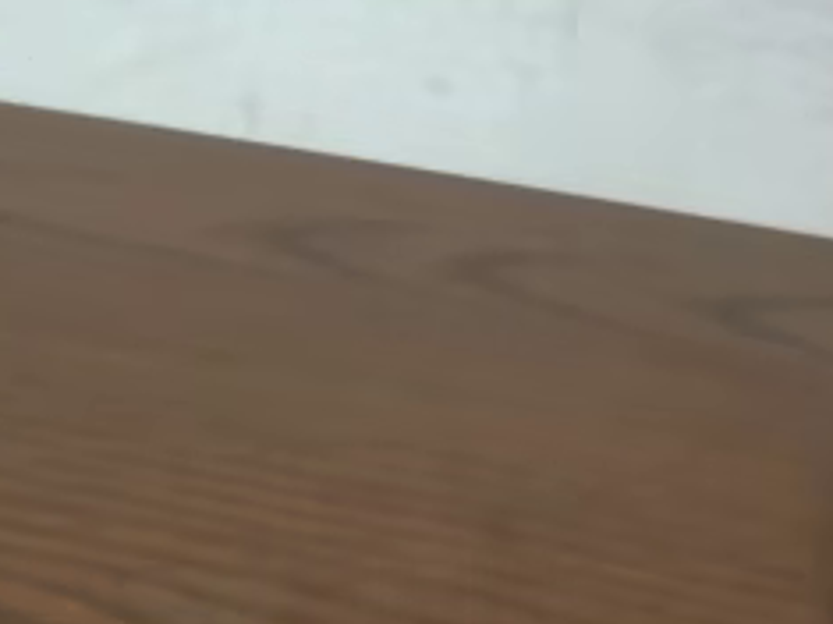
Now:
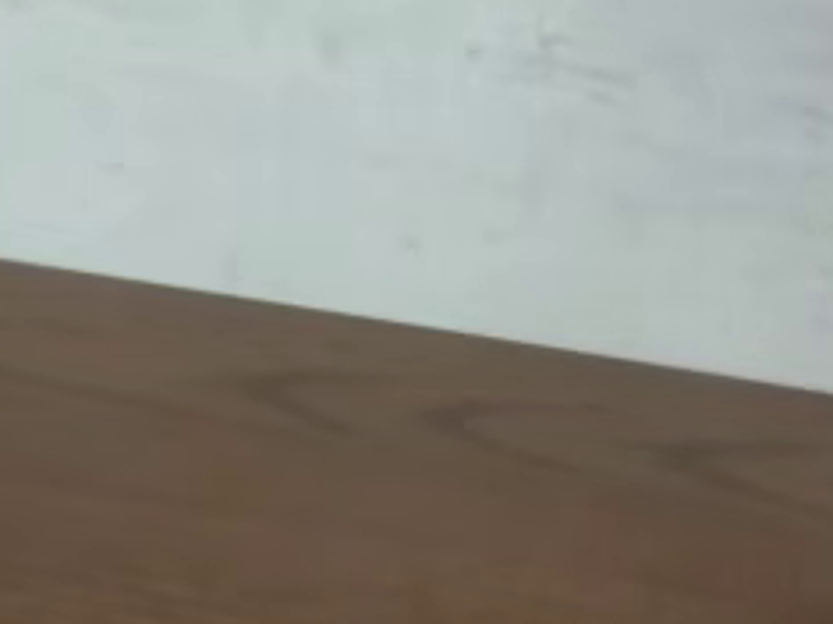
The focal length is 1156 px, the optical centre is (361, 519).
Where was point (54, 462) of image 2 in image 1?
[66, 312]
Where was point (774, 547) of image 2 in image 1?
[821, 405]
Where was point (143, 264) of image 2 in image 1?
[156, 107]
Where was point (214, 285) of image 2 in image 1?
[232, 130]
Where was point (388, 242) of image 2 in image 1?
[416, 82]
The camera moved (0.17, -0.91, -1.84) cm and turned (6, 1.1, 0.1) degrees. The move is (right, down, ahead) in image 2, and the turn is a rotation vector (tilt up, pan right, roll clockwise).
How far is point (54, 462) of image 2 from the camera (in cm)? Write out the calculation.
Same point in image 1: (66, 312)
Lens distortion: small
Without the rotation = (66, 312) rotated by (-6, -1.1, -0.1) degrees = (46, 435)
Parallax in y = 435 - 462 = -27 px
Pixels from centre = 435 - 519 = -84 px
Depth = (focal length * move down - pixels from centre * move ahead) / parallax = (1156 * (-0.91) - (-84) * (-1.84)) / (-27) = (-1051.96 - 154.56) / (-27) = -1206.52 / (-27) = 44.7 cm
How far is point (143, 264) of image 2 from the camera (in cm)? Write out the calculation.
Same point in image 1: (156, 107)
Lens distortion: small
Without the rotation = (156, 107) rotated by (-6, -1.1, -0.1) degrees = (139, 238)
Parallax in y = 238 - 264 = -26 px
Pixels from centre = 238 - 519 = -281 px
Depth = (focal length * move down - pixels from centre * move ahead) / parallax = (1156 * (-0.91) - (-281) * (-1.84)) / (-26) = (-1051.96 - 517.04) / (-26) = -1569 / (-26) = 60.3 cm
